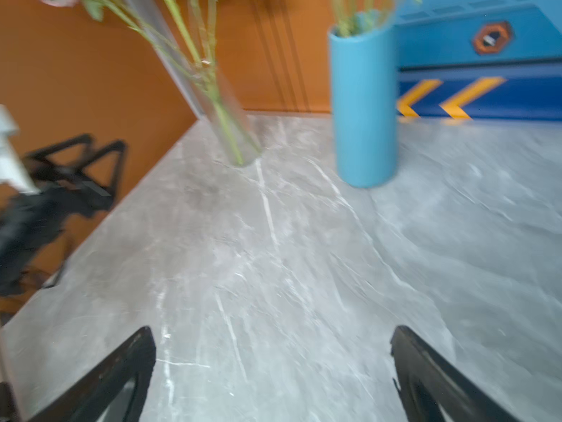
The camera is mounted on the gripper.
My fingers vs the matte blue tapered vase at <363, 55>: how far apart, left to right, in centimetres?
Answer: 10.3 cm right
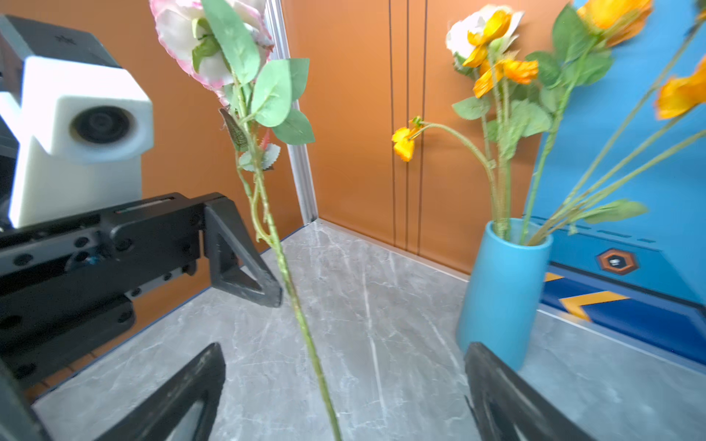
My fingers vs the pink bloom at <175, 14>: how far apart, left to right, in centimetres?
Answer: 9.7 cm left
